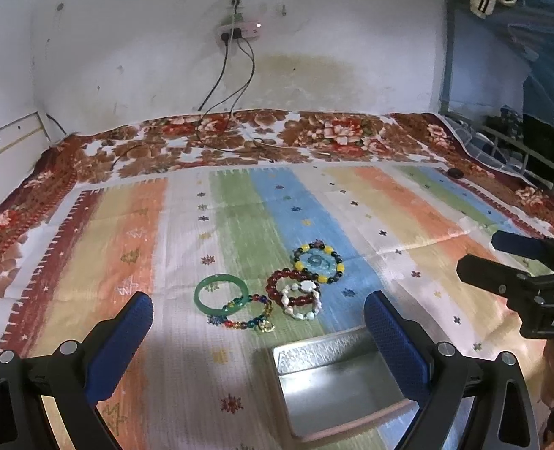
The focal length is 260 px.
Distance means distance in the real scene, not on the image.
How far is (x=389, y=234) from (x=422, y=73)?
3.882ft

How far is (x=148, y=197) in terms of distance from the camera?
54.9 centimetres

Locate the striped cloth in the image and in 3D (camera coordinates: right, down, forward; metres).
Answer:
(402, 214), at (0.286, -0.023, 0.544)

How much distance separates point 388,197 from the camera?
24.14 inches

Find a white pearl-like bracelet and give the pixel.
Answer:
[303,303]

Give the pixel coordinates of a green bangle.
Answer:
(220, 294)

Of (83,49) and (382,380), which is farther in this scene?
(83,49)

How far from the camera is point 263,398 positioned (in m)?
0.220

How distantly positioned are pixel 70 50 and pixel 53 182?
65.2 centimetres

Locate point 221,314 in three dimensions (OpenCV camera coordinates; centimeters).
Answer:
(-6.9, 11.3, 30.9)

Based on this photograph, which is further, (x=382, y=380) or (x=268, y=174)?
(x=268, y=174)

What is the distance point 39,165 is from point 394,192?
1217 millimetres

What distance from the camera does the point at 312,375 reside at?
0.244m

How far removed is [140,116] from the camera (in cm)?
93.7

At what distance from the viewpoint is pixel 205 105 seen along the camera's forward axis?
3.220 ft

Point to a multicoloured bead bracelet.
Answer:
[248,318]

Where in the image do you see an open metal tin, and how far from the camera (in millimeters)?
(343, 391), 227 millimeters

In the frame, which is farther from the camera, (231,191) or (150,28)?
(150,28)

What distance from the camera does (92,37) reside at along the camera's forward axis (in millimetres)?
659

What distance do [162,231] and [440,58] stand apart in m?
1.619

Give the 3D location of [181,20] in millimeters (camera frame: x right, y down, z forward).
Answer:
(-361, -817, 744)

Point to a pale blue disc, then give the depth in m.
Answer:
(315, 261), 0.402 m

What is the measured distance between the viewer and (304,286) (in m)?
0.352
